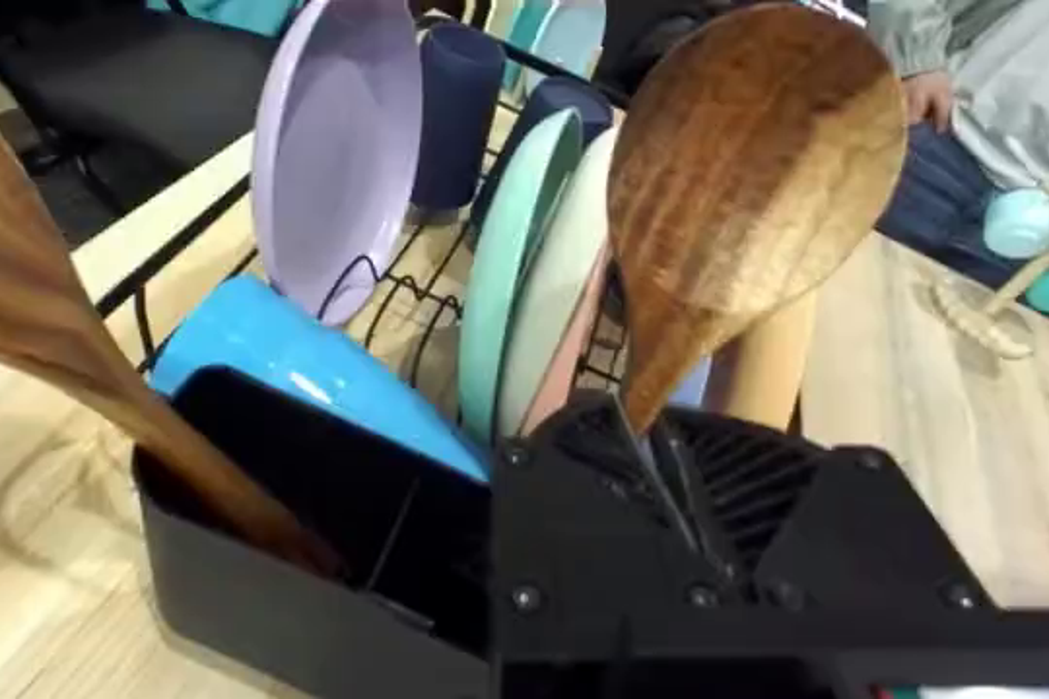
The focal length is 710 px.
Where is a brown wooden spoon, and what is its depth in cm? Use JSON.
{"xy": [744, 185], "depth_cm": 19.0}
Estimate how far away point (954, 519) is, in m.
0.481
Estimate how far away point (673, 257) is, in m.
0.198
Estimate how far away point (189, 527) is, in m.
0.185
